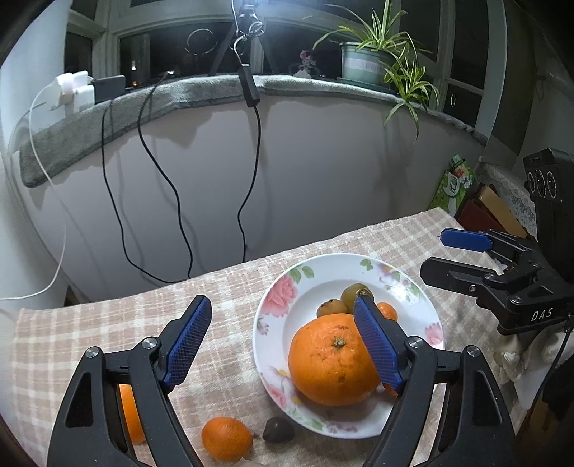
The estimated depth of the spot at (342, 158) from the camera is 436 millimeters.
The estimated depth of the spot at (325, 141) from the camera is 393 millimeters.
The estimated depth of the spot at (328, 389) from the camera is 113 millimeters.
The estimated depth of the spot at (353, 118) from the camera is 379 millimeters.
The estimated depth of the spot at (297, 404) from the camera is 124 millimeters.
